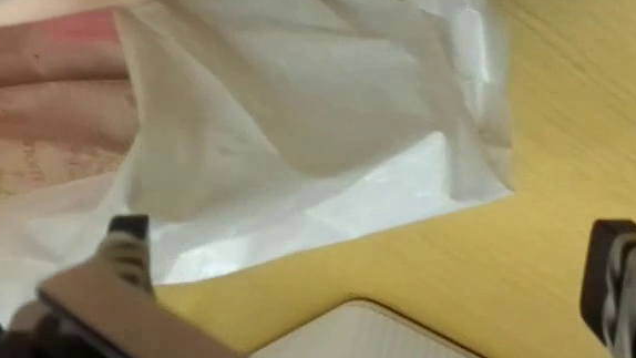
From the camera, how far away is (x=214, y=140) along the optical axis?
19.9cm

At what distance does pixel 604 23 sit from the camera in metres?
0.255

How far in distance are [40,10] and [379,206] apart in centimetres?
10.4

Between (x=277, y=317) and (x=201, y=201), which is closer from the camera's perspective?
(x=201, y=201)

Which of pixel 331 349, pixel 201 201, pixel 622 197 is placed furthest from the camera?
pixel 331 349

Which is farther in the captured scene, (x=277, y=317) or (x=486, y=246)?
(x=277, y=317)

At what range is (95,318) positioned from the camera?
108 millimetres

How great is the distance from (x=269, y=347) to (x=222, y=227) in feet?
0.985

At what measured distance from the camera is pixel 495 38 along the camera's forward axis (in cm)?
21.5

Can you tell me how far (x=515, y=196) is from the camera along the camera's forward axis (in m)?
0.337

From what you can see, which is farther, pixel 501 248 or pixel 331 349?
pixel 331 349

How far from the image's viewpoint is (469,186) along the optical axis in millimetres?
224

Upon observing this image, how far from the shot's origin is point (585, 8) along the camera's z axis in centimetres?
25.2

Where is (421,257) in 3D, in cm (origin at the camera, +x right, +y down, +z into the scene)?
(4.8, 3.7, 39.6)

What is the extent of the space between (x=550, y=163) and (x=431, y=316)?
0.151m

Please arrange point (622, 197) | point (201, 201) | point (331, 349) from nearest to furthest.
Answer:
point (201, 201) < point (622, 197) < point (331, 349)

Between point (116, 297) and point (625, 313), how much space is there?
0.094m

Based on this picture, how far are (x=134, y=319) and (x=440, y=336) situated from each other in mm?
367

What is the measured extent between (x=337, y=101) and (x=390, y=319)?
0.251 metres

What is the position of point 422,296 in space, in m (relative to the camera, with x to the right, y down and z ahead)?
(0.052, 0.059, 0.425)

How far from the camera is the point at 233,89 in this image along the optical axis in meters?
0.200

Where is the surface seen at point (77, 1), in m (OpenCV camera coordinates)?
(-0.050, -0.037, 0.162)

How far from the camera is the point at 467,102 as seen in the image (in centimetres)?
22.0
